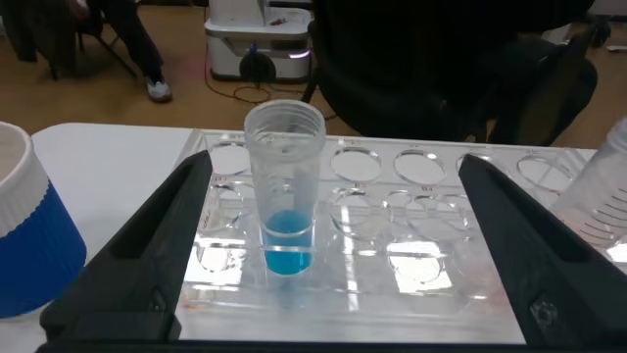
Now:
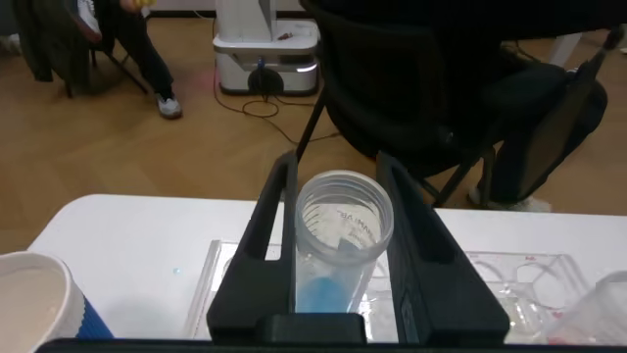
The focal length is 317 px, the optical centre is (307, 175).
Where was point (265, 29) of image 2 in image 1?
[257, 14]
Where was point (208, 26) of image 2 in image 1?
[200, 15]
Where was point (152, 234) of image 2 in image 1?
[133, 157]
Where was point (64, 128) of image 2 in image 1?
[48, 109]
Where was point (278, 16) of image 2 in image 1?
[273, 4]
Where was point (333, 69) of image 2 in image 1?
[326, 43]
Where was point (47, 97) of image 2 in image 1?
[31, 80]
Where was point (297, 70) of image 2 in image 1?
[289, 56]
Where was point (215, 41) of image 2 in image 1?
[206, 25]
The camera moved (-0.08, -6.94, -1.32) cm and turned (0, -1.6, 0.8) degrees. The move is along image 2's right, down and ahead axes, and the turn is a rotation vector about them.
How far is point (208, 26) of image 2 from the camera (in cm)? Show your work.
Same point in image 1: (200, 15)
Lens distortion: small
Without the rotation = (200, 15) rotated by (0, 1.6, -0.8) degrees = (208, 18)
Shift in y = 18 - 26 = -8 px, too small to triangulate
Estimated depth ≈ 264.1 cm
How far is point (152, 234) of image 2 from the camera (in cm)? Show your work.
Same point in image 1: (133, 157)
Lens distortion: small
Without the rotation = (133, 157) rotated by (0, 1.6, -0.8) degrees = (144, 160)
Shift in y = 160 - 234 = -74 px
Pixels from centre = 160 - 175 = -15 px
Depth = (focal length * move down - pixels from centre * move ahead) / shift = (317 * (-6.94) - (-15) * (-1.32)) / (-74) = (-2199.98 - 19.8) / (-74) = -2219.78 / (-74) = 30.0 cm
